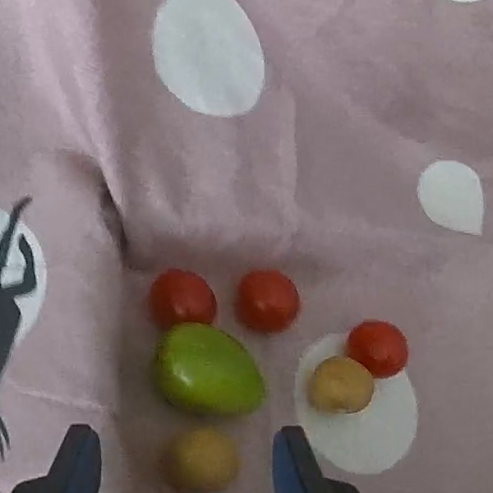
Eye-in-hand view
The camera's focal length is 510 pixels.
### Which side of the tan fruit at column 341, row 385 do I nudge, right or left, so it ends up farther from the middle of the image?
left

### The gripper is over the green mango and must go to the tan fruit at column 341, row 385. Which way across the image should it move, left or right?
right

